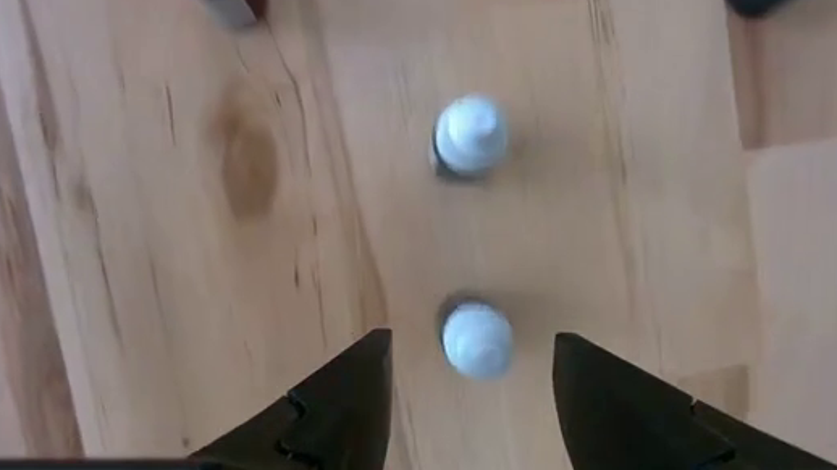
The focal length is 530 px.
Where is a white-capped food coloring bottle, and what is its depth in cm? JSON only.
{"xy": [475, 339], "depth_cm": 12.4}
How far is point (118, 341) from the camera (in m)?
0.16
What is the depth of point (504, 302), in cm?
17.0
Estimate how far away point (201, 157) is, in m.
0.16
